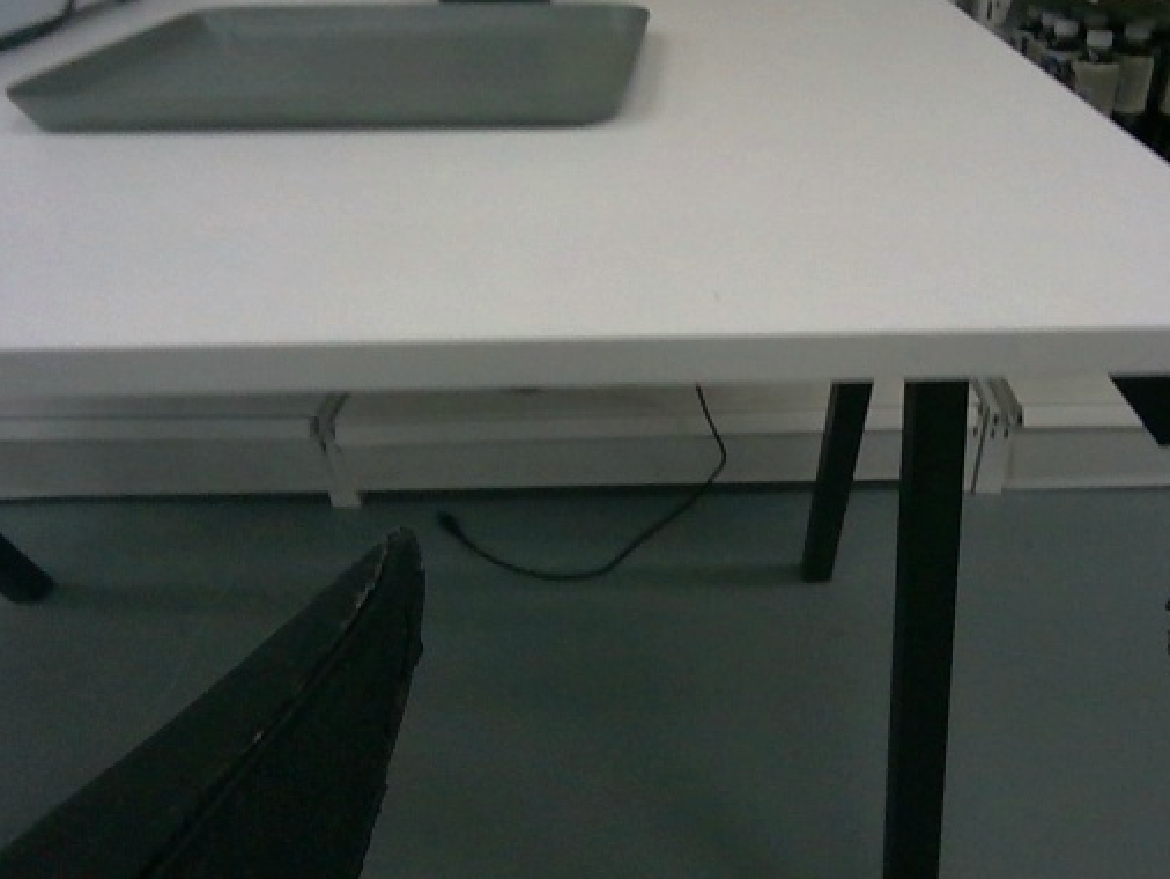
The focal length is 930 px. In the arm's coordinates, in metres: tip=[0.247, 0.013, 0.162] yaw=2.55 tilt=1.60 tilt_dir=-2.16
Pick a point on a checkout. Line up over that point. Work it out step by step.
Checkout: pixel (882, 211)
Where the gripper would land: below the picture
Offset right in the picture ≈ 0.064 m
Offset up in the picture ≈ 0.350 m
Picture right, in the arm's axes = (cos(yaw), sin(yaw)) = (cos(2.55), sin(2.55)) = (-0.830, 0.558)
Picture up, in the arm's axes = (-sin(yaw), cos(yaw)) = (-0.558, -0.830)
Move = offset right × picture right + offset up × picture up = 0.064 × (-0.830, 0.558) + 0.350 × (-0.558, -0.830) = (-0.248, -0.255) m
Target = tip + move = (0.247, 0.013) + (-0.248, -0.255) = (-0.001, -0.242) m
Length of the move = √((-0.248)² + (-0.255)²) = 0.356 m
Lined up before the move (within 0.02 m)? 0.356 ≥ 0.02, so no
